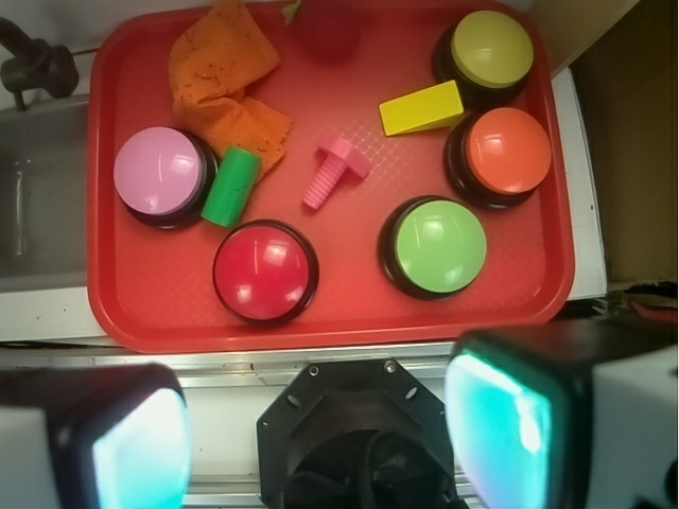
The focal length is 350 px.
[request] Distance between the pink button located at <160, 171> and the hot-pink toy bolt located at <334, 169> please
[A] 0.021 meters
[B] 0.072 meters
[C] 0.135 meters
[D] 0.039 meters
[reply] C
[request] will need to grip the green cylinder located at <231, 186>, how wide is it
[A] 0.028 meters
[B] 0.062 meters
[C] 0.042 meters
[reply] A
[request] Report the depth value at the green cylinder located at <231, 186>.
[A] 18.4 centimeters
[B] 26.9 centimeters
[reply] B
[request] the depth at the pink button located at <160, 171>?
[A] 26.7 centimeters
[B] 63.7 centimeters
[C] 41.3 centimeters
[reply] A
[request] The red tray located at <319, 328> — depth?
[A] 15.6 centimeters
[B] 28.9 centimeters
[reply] B
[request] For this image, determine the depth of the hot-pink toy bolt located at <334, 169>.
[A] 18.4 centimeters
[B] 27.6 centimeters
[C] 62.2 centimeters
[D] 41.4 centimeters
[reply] B
